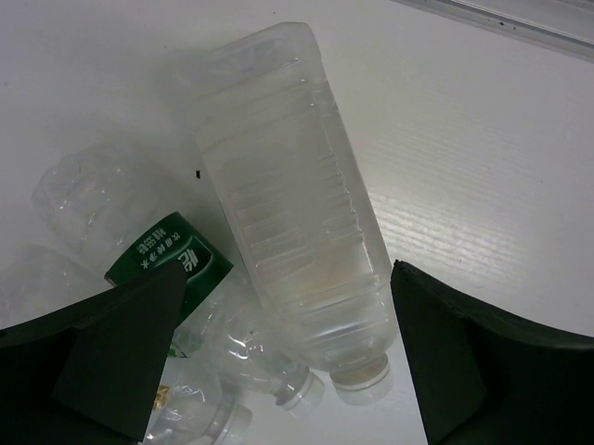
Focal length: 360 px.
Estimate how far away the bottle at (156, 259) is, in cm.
27.8
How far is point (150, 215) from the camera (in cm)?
27.5
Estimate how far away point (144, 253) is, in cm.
21.7
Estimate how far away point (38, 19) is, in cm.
25.7
